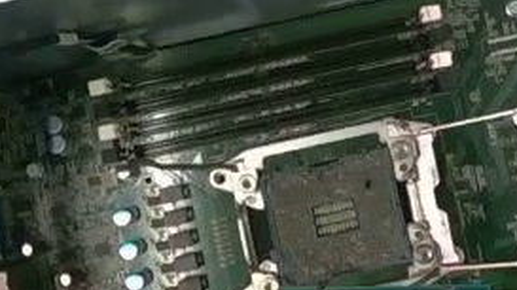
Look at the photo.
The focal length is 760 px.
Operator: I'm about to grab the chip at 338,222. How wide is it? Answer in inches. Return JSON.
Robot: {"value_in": 2.3}
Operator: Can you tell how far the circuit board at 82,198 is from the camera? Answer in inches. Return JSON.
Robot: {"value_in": 13.3}
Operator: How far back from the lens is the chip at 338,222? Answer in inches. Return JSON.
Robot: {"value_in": 13.1}
